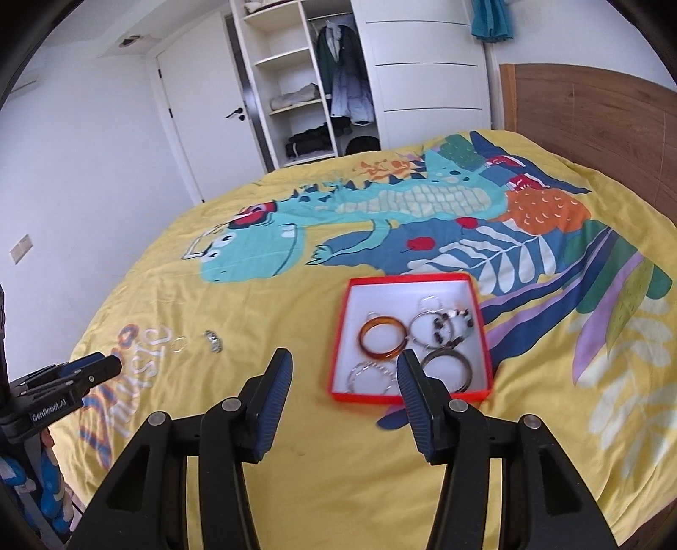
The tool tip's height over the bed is two hundred five millimetres.
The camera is three hundred seventeen millimetres above the bed.
